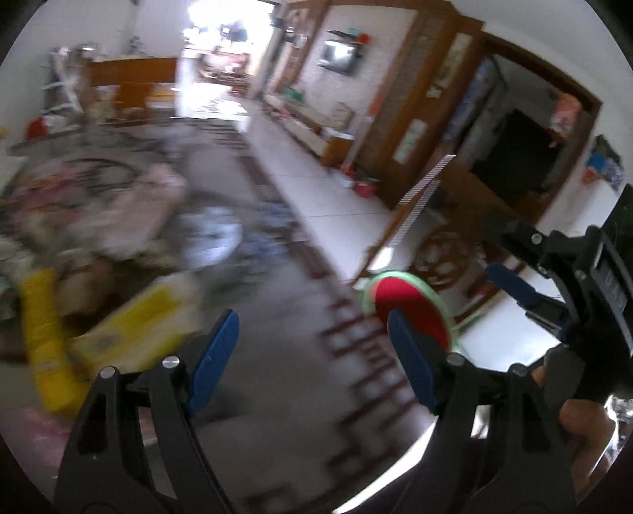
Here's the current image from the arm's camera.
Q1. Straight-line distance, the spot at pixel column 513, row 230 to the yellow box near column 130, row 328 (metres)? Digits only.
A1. 0.270

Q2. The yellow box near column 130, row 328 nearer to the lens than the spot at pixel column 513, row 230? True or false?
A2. False

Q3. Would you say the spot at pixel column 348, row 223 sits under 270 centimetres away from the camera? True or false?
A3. True

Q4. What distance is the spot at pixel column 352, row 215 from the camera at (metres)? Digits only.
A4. 2.041

